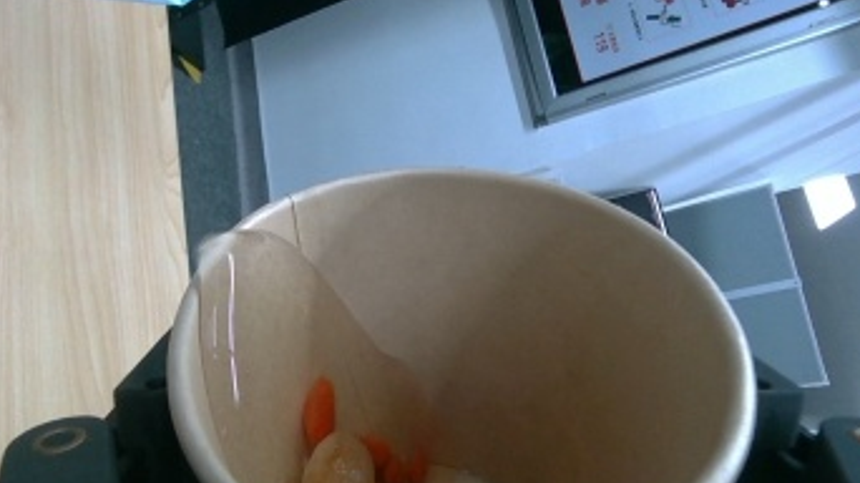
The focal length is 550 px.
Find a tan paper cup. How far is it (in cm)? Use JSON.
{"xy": [556, 323], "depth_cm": 10.5}
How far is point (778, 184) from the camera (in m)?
1.887
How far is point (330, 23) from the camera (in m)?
1.702
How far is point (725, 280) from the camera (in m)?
1.834
